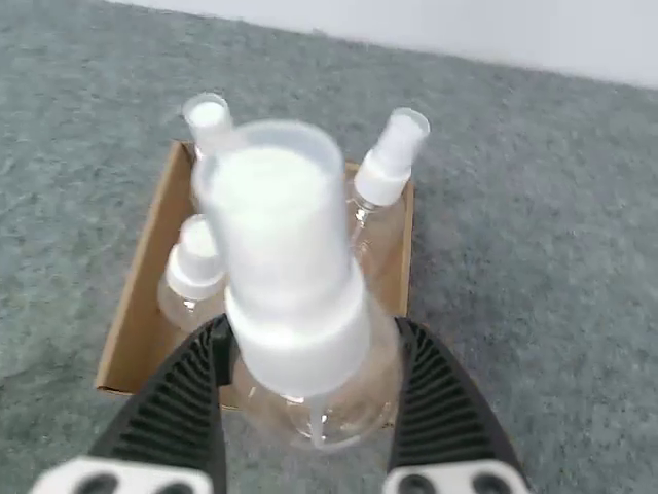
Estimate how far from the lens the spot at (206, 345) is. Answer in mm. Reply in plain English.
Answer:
I'd say 113 mm.
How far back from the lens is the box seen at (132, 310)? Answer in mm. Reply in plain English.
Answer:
Approximately 289 mm.
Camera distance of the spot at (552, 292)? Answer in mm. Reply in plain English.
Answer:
Close to 346 mm.
